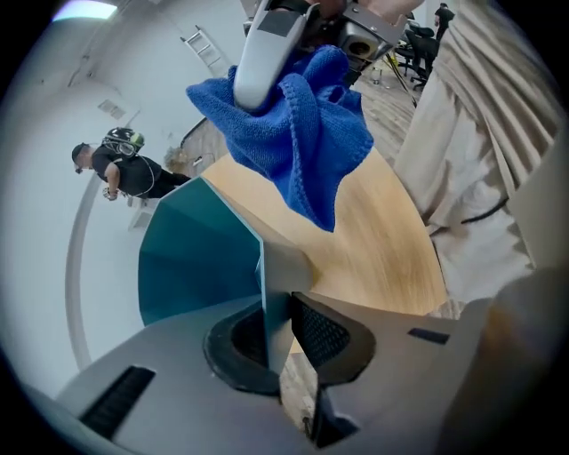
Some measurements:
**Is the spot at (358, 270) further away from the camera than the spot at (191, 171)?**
no

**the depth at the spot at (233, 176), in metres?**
0.530 m

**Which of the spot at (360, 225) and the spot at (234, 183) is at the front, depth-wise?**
the spot at (360, 225)

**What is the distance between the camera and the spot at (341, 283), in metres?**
0.321 m

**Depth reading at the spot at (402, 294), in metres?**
0.261 m

